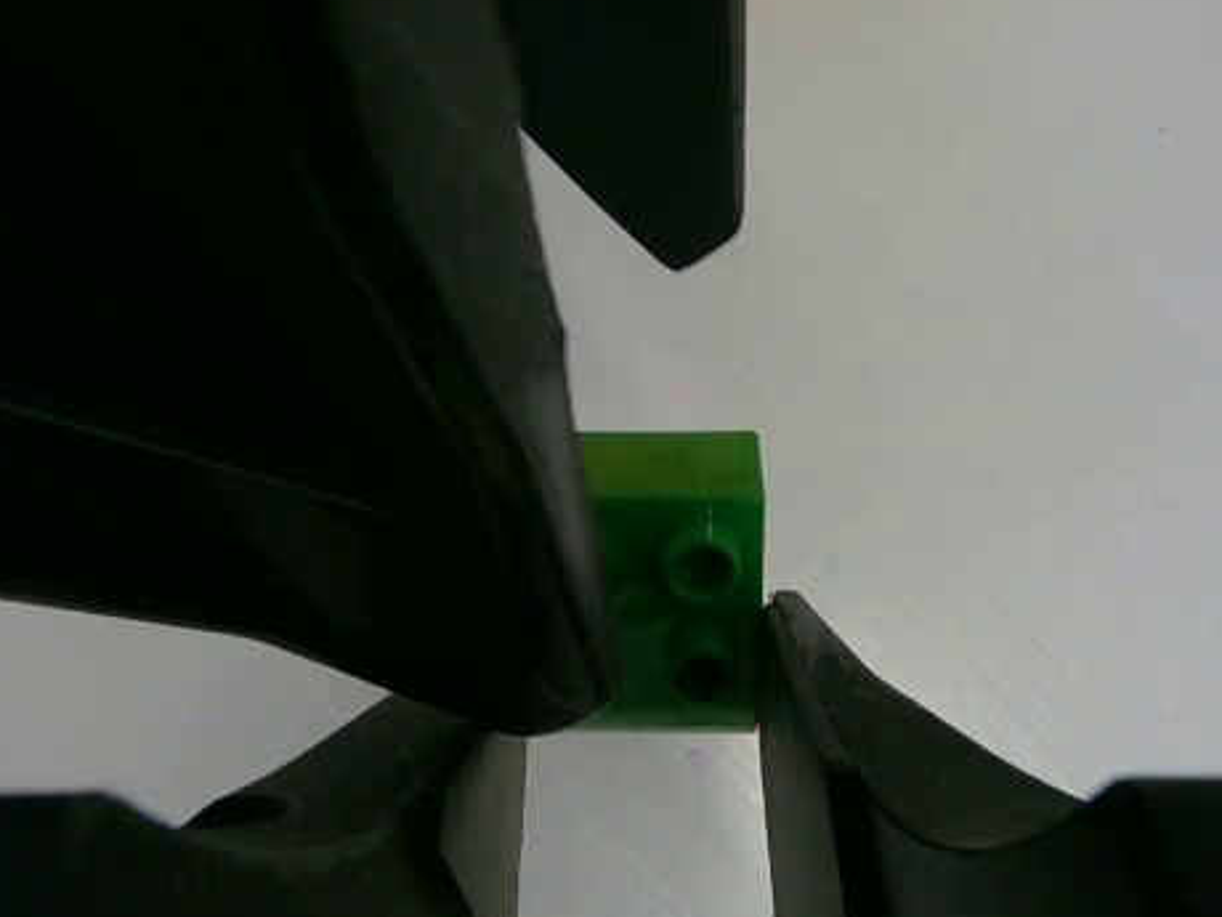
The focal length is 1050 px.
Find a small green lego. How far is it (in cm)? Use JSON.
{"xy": [681, 498], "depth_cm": 12.5}
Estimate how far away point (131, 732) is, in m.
0.312
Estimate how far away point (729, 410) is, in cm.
32.7
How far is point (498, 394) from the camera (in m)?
0.058
